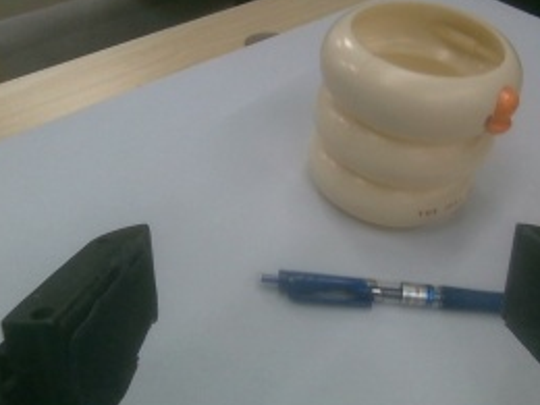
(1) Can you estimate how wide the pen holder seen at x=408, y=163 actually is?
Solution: Looks like 3.8 in.
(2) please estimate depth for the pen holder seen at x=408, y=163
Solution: Close to 8.9 in.
